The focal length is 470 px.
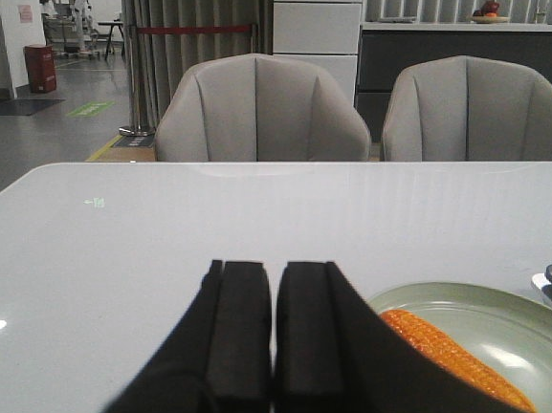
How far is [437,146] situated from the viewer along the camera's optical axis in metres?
1.186

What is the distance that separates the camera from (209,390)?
0.073m

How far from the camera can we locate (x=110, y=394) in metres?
0.352

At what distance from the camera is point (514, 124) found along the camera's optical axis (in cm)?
116.4

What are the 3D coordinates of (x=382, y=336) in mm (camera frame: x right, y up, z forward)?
(18, -22, 81)

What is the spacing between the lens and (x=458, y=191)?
75.0 centimetres

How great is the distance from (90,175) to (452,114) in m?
0.882

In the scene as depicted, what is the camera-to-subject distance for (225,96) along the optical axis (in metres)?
1.137

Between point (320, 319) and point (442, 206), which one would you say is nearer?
point (320, 319)

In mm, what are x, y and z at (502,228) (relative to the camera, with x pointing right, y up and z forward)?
(299, -28, 625)

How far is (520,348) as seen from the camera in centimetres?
39.1

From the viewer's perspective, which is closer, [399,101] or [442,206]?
[442,206]

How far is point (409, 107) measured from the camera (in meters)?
1.144

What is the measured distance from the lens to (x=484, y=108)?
1.185 m

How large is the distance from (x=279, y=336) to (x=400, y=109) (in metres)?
1.109

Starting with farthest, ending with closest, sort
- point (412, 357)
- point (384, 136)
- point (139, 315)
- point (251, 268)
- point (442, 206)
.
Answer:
1. point (384, 136)
2. point (442, 206)
3. point (139, 315)
4. point (251, 268)
5. point (412, 357)

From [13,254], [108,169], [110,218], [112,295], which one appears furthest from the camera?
[108,169]

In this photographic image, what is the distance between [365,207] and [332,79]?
0.567 metres

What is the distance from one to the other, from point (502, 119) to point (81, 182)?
989 mm

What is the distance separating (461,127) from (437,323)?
35.62 inches

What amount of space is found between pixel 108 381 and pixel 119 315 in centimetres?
8.4

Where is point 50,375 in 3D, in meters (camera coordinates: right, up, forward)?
(-0.173, -0.129, 0.368)

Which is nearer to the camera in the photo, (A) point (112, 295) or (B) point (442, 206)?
(A) point (112, 295)
